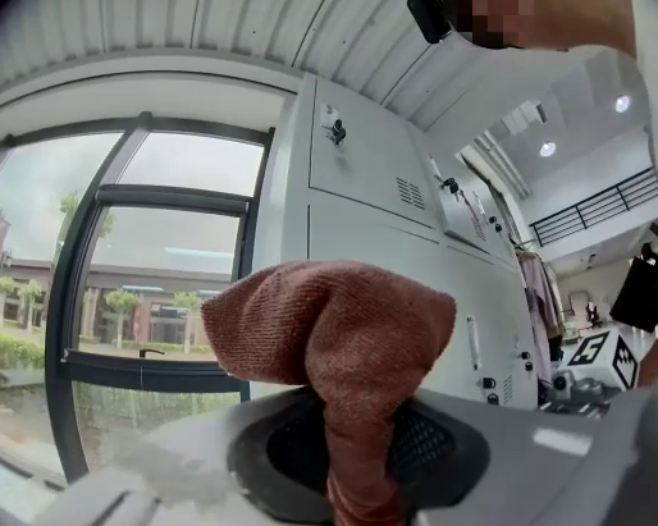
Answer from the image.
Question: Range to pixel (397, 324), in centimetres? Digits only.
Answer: 6.5

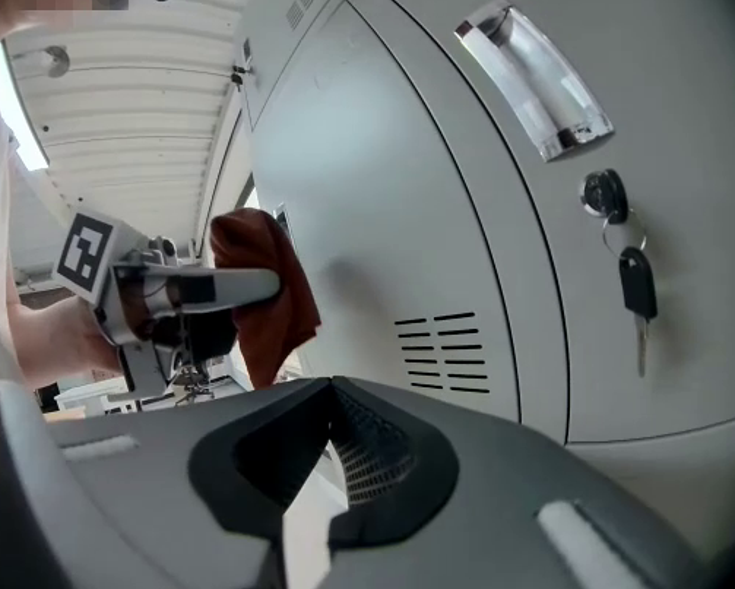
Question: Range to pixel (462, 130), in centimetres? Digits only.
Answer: 10.8

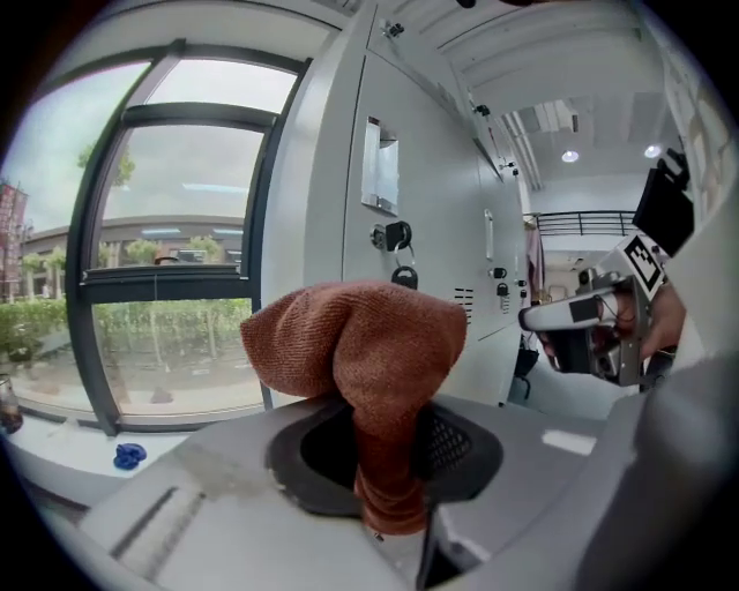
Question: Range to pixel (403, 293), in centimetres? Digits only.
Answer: 7.2

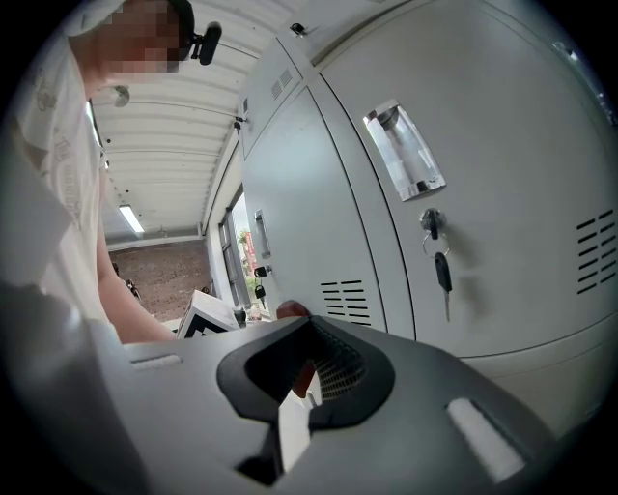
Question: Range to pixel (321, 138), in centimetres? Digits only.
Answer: 17.2

